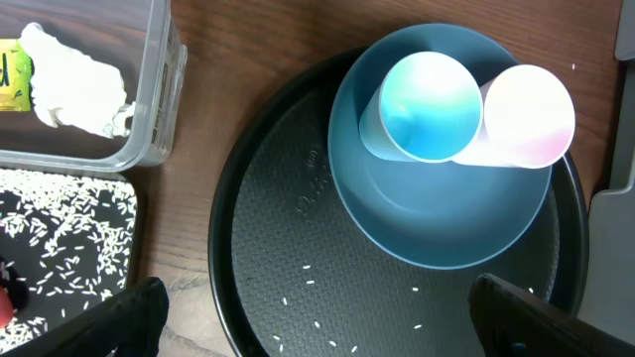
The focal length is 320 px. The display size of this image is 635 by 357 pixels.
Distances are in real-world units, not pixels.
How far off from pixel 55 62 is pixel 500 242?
0.379 meters

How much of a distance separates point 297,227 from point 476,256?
153 mm

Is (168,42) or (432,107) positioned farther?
(432,107)

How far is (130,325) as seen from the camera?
77 millimetres

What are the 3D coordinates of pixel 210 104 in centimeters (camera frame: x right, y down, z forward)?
(-9.5, -6.5, 27.9)

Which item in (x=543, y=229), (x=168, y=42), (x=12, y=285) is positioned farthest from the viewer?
(x=543, y=229)

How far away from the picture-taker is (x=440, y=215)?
303 millimetres

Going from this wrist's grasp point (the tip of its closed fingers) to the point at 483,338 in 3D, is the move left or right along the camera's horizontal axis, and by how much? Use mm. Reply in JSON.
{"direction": "right", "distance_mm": 47}

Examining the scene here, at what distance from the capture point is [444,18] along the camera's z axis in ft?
1.064

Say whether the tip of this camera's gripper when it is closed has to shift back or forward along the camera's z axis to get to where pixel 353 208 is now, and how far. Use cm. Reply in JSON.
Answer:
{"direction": "forward", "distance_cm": 16.0}

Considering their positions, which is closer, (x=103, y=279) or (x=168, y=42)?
(x=168, y=42)

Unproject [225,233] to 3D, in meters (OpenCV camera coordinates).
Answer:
(-0.078, 0.045, 0.268)

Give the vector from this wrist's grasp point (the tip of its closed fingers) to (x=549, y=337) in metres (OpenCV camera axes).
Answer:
(0.048, -0.001, -0.030)

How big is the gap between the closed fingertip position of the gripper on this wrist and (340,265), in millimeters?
200

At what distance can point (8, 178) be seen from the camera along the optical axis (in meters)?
0.247

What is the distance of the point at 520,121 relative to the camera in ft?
0.762

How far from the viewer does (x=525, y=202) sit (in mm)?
287

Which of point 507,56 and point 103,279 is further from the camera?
point 507,56

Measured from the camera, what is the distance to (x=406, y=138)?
0.919ft

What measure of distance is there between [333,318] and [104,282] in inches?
7.49

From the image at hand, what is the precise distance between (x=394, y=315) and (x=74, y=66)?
0.331m

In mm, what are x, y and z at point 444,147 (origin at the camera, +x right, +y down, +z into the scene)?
(90, -23, 233)

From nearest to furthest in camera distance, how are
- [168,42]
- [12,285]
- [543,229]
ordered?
[168,42] < [12,285] < [543,229]

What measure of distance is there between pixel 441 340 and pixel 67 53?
39.7 centimetres

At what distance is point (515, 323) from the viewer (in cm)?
7.5

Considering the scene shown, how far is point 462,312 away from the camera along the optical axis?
1.013ft

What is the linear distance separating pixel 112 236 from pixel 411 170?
0.859 ft
